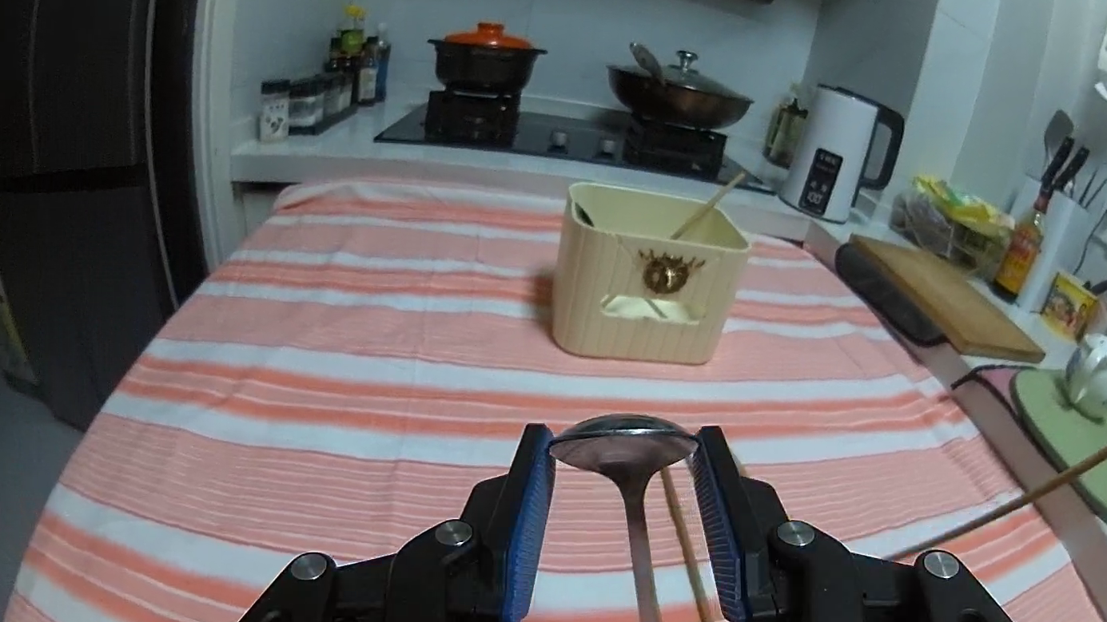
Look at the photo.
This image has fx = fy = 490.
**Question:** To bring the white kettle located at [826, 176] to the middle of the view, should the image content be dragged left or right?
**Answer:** left

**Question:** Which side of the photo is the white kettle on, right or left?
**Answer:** right

